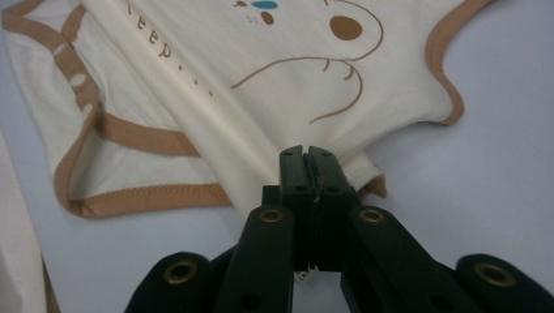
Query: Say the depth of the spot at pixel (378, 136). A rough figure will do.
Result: around 0.12 metres
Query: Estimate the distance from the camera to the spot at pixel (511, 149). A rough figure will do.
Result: around 0.13 metres
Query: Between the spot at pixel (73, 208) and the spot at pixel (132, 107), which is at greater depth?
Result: the spot at pixel (132, 107)
